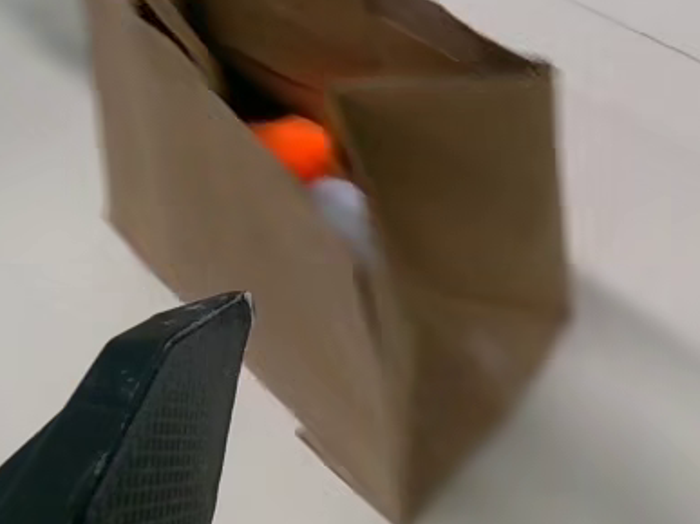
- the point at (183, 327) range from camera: 8.4 centimeters
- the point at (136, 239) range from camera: 29.6 centimeters
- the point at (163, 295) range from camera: 29.4 centimeters
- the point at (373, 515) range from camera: 22.8 centimeters
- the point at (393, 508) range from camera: 22.1 centimeters
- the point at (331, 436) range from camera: 23.2 centimeters
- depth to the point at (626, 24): 34.7 centimeters
